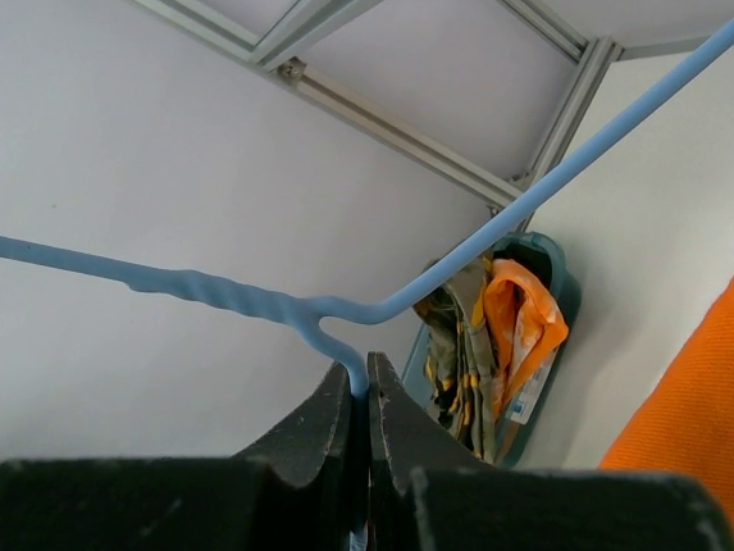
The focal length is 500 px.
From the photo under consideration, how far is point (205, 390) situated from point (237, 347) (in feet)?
0.277

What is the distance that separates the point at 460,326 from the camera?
0.573 m

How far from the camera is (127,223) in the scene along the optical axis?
67.9 cm

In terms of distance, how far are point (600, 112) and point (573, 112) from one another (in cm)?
4.7

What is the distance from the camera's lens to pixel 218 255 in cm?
73.5

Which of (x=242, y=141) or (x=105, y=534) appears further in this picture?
(x=242, y=141)

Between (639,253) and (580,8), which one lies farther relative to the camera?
(580,8)

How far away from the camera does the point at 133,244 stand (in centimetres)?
68.9

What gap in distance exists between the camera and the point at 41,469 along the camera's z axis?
33mm

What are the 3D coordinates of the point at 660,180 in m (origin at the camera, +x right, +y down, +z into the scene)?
(0.379, -0.123, 0.640)

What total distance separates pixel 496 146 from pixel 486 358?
43.8 cm

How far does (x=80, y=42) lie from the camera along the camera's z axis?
60.8 centimetres

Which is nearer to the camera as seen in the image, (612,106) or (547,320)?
(547,320)

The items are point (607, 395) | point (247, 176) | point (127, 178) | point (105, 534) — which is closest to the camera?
point (105, 534)

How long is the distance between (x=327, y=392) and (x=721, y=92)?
71.8 cm

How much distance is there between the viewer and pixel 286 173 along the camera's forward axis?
0.735m

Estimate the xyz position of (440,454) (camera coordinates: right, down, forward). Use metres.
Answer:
(0.011, 0.027, 0.074)

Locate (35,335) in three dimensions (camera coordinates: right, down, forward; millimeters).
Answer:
(-451, 81, 680)

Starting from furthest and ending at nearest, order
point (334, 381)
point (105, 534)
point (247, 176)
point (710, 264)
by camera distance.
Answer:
point (247, 176), point (710, 264), point (334, 381), point (105, 534)

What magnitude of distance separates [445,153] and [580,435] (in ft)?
1.435

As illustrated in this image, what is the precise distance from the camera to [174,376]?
76.3 cm

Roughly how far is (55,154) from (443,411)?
607 millimetres

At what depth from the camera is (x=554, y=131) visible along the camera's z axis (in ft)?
2.741
